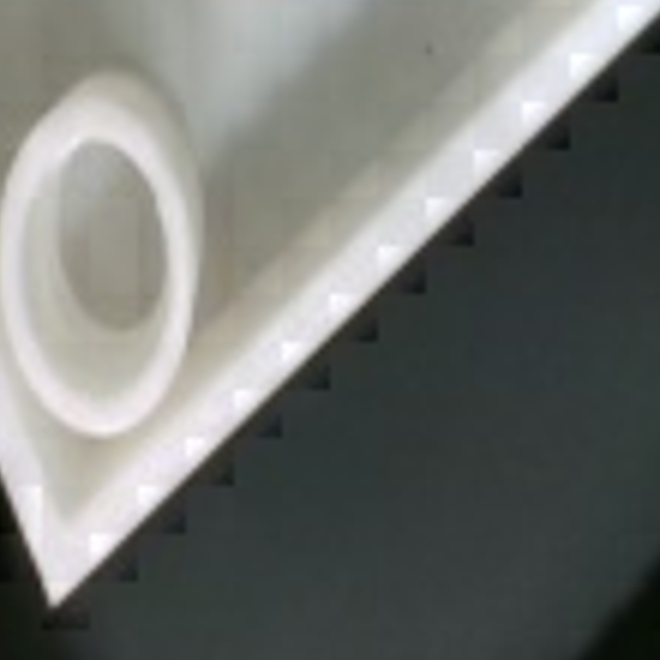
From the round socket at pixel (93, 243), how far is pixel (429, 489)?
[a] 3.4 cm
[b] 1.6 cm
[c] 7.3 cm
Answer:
c
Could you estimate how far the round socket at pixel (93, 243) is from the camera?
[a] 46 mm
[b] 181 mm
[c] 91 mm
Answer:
b
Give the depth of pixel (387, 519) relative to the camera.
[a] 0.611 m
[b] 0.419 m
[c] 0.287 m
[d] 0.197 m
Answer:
d
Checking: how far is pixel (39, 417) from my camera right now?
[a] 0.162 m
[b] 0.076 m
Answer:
a
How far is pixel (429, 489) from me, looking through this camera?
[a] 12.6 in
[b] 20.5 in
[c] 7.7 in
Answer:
c
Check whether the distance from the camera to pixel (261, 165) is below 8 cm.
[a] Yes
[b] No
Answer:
b
